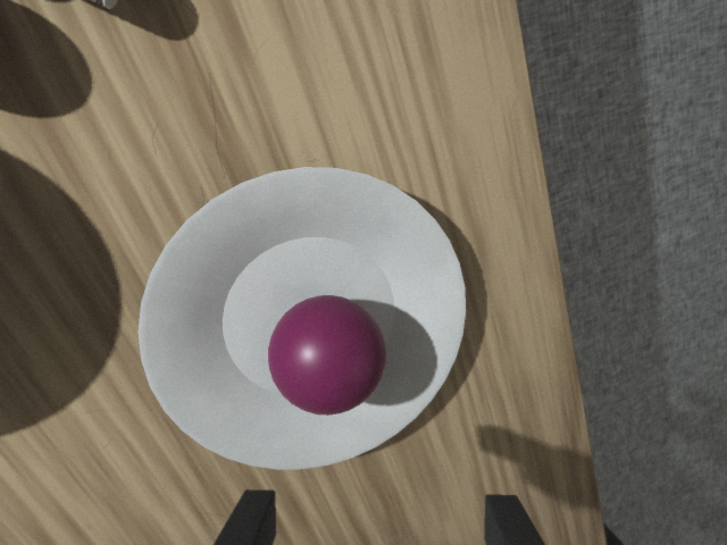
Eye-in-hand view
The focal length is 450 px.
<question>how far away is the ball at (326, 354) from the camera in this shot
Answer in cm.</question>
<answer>18.9 cm.</answer>
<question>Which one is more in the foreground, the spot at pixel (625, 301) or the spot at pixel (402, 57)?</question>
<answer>The spot at pixel (402, 57).</answer>
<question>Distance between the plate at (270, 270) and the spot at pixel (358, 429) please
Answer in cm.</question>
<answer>10.6 cm.</answer>
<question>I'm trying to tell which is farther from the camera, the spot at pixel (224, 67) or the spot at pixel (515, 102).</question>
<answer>The spot at pixel (515, 102).</answer>
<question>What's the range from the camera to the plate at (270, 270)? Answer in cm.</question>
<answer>22.6 cm.</answer>
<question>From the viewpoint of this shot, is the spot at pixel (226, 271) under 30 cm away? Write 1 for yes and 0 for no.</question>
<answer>1</answer>
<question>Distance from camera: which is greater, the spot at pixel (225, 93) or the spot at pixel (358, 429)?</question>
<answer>The spot at pixel (358, 429).</answer>
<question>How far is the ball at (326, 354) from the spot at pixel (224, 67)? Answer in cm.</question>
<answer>13.3 cm.</answer>
